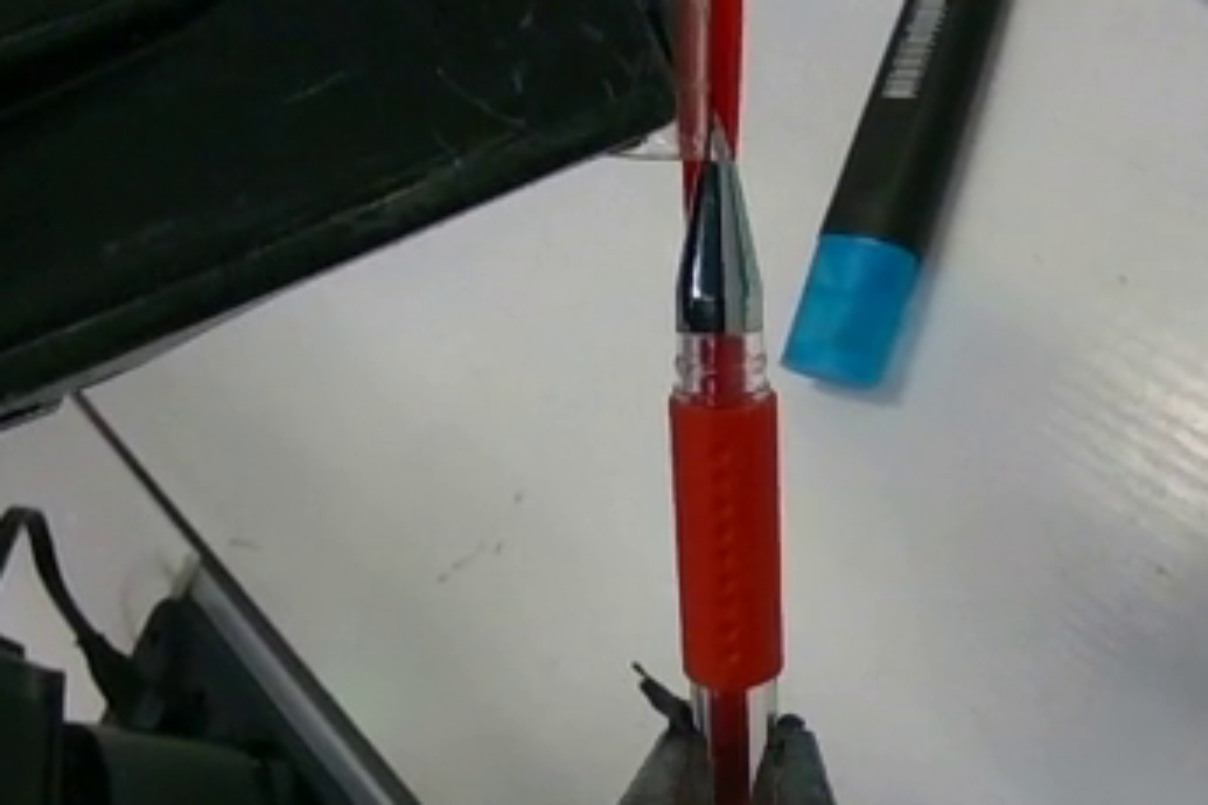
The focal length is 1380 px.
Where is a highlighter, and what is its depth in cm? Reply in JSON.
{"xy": [891, 194], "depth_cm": 31.2}
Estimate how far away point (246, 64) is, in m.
0.111
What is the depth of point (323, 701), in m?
0.427
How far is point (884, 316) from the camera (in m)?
0.314
